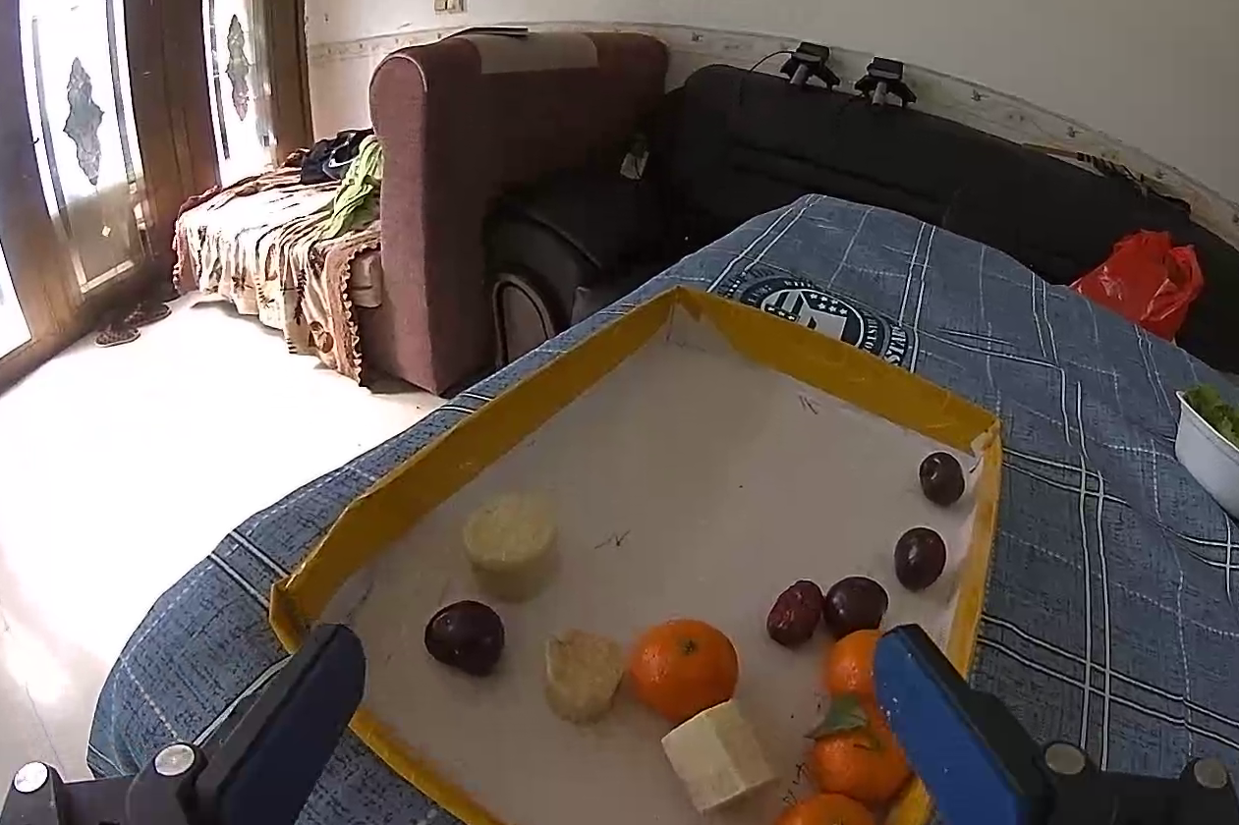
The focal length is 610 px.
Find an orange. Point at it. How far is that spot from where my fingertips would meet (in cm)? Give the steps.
Where the fingertips would meet: at (619, 608), depth ~ 13.1 cm
Orange: at (685, 665), depth ~ 19.7 cm
Ahead = object depth - fingertip depth = 19.7 - 13.1 = 6.6 cm
Right of the fingertips ~ 2.2 cm
Down from the fingertips ~ 3.8 cm
Total distance = sqrt(ahead**2 + right**2 + down**2) = sqrt(6.6**2 + 2.2**2 + 3.8**2) = 7.9 cm
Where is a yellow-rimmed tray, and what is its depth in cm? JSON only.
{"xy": [718, 452], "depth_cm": 32.7}
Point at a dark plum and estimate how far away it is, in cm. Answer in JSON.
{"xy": [467, 630], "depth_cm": 20.7}
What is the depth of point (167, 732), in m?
0.169
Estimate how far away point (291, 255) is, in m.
1.552
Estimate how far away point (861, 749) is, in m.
0.171
